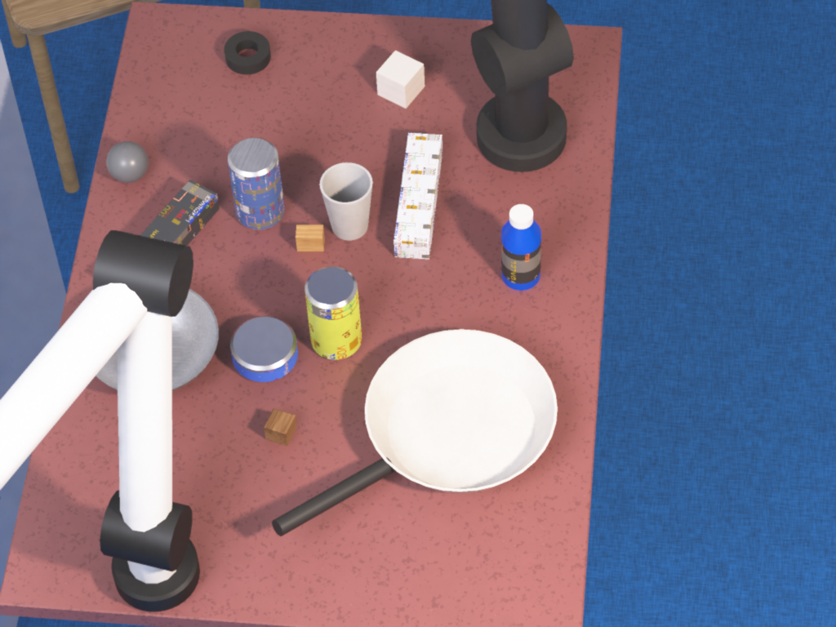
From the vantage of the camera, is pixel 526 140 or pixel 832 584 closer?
pixel 526 140

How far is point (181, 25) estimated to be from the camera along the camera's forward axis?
346.1 cm

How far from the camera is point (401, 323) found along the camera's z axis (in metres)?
3.151

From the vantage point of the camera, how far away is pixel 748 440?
4.095 metres

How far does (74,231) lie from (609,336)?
0.991 m

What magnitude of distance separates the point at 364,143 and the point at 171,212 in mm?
293

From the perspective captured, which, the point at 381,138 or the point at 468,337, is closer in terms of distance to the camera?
the point at 468,337

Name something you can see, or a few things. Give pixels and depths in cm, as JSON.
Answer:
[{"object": "block", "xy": [280, 427], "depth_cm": 302.9}, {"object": "pan", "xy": [449, 418], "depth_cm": 306.0}]

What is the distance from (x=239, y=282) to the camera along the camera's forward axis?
3197 millimetres

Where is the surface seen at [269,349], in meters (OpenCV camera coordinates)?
(-0.190, 0.046, 3.091)

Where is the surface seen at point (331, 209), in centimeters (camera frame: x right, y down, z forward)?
(-11.3, -13.6, 317.3)

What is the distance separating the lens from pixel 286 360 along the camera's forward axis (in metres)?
3.085

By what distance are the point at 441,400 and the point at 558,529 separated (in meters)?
0.237

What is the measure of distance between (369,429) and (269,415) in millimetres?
147

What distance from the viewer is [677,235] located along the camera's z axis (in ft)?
14.264

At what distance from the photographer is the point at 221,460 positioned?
9.970 ft

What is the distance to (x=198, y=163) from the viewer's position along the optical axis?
3.315m

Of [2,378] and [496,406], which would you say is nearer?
[496,406]
